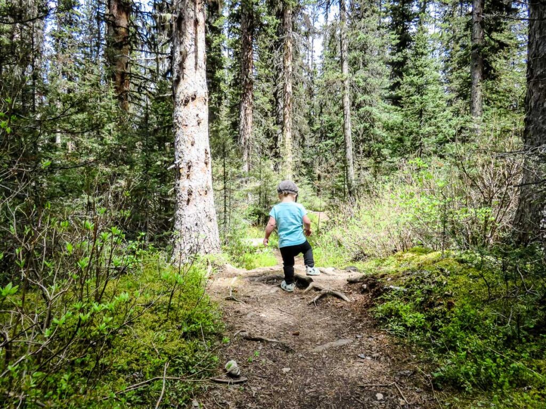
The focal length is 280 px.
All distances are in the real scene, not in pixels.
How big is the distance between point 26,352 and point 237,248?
6793 mm

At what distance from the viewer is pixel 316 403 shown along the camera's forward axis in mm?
2340

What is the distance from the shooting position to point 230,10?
1398 cm

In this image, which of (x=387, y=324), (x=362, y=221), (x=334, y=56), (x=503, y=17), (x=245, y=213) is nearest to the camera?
(x=503, y=17)

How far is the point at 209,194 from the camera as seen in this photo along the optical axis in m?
6.00

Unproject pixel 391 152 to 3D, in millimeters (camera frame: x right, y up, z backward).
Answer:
(5826, 2591, -13805)

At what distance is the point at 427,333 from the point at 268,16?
14.5m

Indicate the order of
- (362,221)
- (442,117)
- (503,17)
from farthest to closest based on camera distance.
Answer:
(442,117), (362,221), (503,17)

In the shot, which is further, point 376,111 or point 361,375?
point 376,111

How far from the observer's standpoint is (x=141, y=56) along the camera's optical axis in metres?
9.96

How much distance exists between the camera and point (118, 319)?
2.59 m

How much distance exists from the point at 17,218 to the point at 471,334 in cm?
589

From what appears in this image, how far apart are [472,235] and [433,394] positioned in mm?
3304

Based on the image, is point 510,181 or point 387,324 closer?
point 387,324

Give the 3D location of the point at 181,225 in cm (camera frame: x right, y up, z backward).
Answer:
(-188, -43, -577)

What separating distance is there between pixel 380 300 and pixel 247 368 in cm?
204

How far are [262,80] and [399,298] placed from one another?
1473 centimetres

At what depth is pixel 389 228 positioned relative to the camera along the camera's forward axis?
6730 mm

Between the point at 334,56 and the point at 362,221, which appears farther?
the point at 334,56

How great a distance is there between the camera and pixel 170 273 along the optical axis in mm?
3289

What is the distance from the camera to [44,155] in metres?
4.71

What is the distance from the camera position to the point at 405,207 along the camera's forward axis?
6.66m

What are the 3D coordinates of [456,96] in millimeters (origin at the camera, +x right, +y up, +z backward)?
(12635, 7427, -19250)
